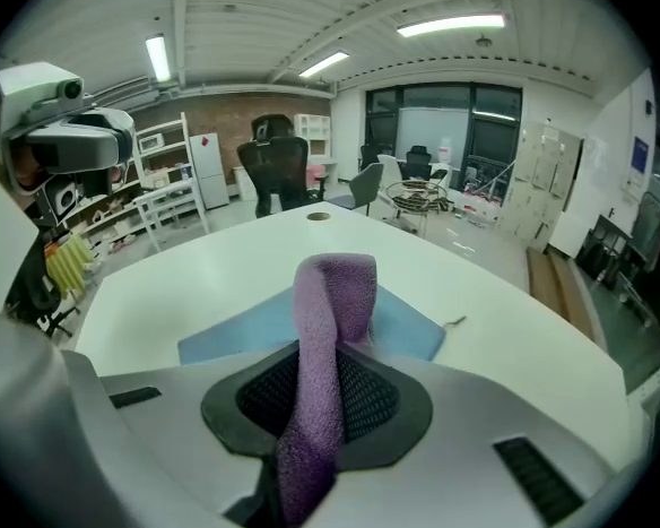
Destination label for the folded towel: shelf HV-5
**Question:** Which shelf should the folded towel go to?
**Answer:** The folded towel should go to shelf HV-5.

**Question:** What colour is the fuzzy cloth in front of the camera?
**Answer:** Purple

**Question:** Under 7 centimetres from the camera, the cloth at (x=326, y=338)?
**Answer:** no

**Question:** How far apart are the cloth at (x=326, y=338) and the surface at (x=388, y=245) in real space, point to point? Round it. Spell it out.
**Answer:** twenty-two centimetres

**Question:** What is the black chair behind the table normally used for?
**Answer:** Sitting on

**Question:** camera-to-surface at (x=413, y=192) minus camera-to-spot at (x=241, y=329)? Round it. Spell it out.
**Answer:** one hundred forty-two centimetres

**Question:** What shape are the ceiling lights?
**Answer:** Long and rectangular

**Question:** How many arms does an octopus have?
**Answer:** An octopus has eight arms.

